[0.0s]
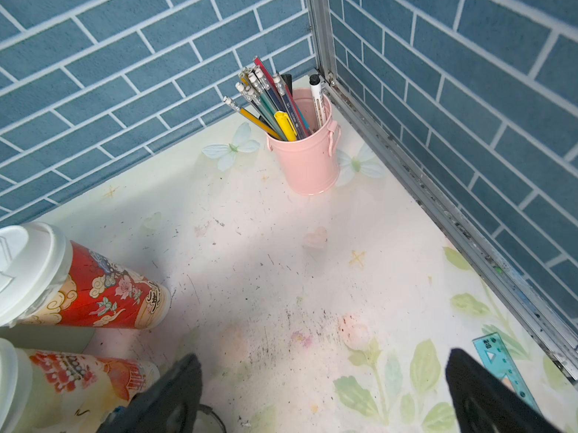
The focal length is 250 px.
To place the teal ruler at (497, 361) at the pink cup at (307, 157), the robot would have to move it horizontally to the left in the image.
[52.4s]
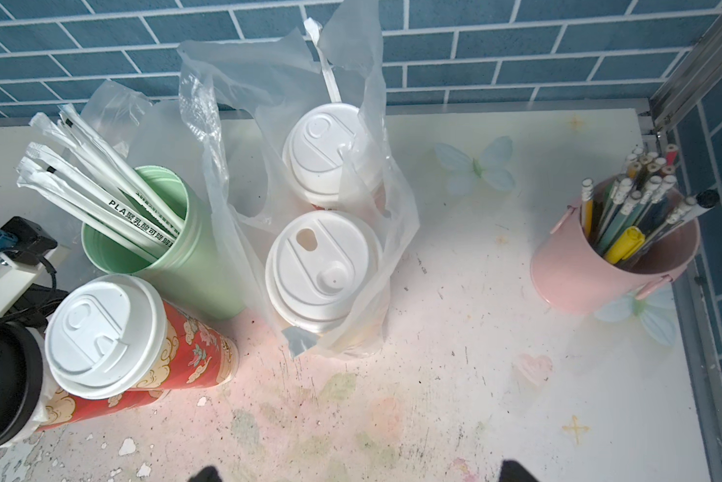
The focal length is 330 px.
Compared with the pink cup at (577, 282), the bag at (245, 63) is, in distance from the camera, closer.
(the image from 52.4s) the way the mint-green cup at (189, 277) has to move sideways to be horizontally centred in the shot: right.
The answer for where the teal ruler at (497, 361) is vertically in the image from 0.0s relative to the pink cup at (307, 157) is down.
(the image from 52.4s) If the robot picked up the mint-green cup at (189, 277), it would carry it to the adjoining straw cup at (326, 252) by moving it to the right in the frame.
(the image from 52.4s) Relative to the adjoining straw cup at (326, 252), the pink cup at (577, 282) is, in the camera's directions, 243 millimetres right, 17 millimetres down and 87 millimetres forward.
